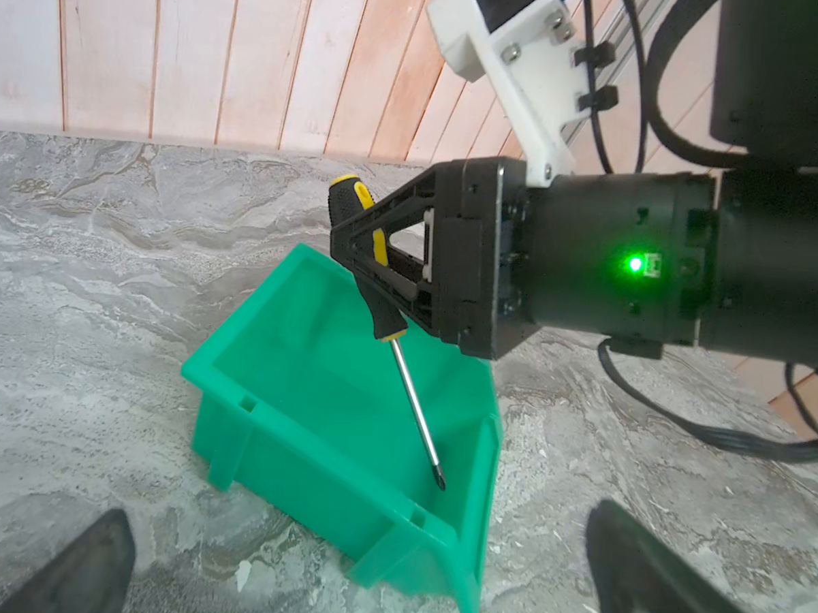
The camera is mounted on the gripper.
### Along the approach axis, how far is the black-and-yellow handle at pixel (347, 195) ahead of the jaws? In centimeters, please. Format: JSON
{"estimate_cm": 16.2}

